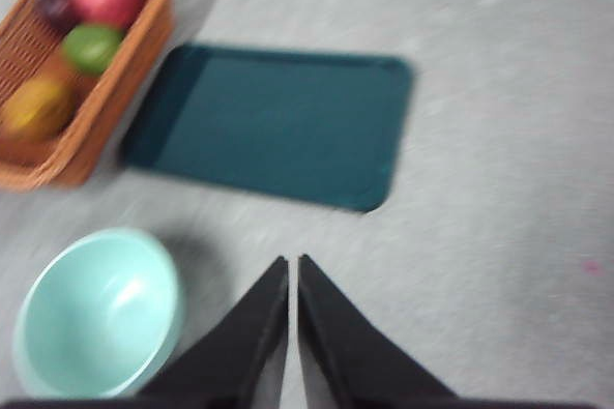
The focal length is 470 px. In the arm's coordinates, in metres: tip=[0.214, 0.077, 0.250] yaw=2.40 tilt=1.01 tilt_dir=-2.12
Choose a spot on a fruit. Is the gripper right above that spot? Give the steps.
Fruit: pixel (90, 46)
Where the gripper would land: (390, 402)
Gap right in the picture: about -0.255 m
Gap up in the picture: about 0.318 m
Picture right, in the arm's axes = (cos(yaw), sin(yaw)) = (cos(2.40), sin(2.40)) = (-0.737, 0.675)
Picture up, in the arm's axes = (-sin(yaw), cos(yaw)) = (-0.675, -0.737)
Move = gap right * picture right + gap up * picture up = -0.255 * (-0.737, 0.675) + 0.318 * (-0.675, -0.737) = (-0.027, -0.406) m
New position = tip + move = (0.214, 0.077) + (-0.027, -0.406) = (0.187, -0.329) m
Length of the move = sqrt((-0.027)^2 + (-0.406)^2) = 0.407 m
Lined up (within 0.02 m)? 0.407 >= 0.02, so no
